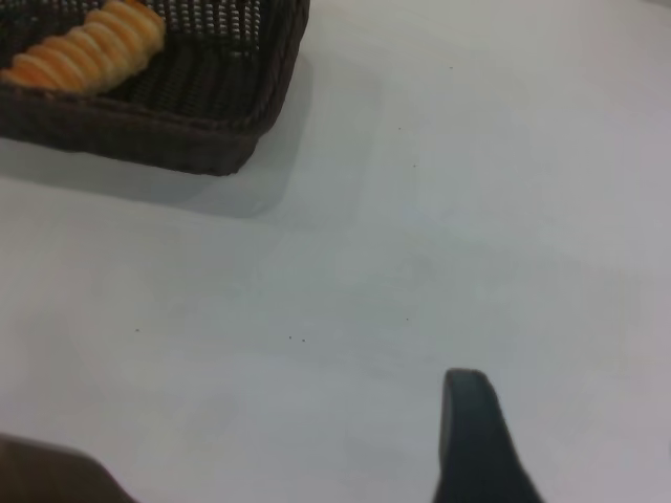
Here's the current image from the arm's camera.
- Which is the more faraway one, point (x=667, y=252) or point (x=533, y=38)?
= point (x=533, y=38)
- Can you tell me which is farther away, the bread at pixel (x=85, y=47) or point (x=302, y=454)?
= bread at pixel (x=85, y=47)
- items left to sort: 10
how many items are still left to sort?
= 10 items left
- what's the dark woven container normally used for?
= it's normally used for holding or serving things like food.
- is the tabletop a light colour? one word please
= yes
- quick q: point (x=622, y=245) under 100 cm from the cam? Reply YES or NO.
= YES
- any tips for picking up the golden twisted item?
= grip it gently around the middle so it doesn't get squashed.
